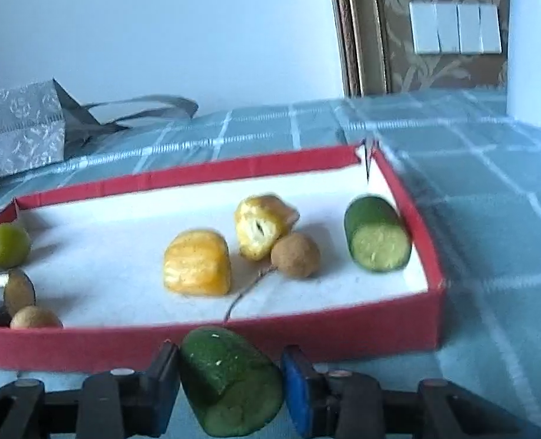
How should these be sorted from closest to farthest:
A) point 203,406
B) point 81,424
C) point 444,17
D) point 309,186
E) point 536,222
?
point 81,424, point 203,406, point 536,222, point 309,186, point 444,17

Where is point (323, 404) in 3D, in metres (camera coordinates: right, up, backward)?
(0.012, -0.040, -0.090)

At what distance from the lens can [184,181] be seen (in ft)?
1.151

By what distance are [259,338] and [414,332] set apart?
67mm

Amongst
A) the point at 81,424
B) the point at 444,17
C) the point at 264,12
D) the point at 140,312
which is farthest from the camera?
the point at 264,12

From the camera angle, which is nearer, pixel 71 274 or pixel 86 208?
pixel 71 274

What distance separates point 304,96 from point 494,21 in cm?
39.2

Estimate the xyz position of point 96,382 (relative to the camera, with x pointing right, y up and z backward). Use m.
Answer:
(-0.036, -0.035, -0.083)

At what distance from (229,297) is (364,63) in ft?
1.923

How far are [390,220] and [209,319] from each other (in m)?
0.111

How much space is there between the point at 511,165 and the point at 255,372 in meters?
0.351

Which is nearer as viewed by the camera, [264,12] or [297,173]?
[297,173]

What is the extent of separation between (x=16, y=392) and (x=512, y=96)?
1.943ft

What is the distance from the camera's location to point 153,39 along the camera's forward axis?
2.451 ft

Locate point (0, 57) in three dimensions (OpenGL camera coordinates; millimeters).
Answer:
(-554, 352, -748)

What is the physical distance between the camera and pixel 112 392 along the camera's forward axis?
0.080 m

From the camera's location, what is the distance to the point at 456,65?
27.79 inches

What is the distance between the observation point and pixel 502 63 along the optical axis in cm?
70.0

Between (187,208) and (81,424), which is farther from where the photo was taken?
(187,208)

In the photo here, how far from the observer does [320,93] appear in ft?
2.581

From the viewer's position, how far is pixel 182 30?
2.428 ft

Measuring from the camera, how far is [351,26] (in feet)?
2.206

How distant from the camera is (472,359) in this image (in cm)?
17.6
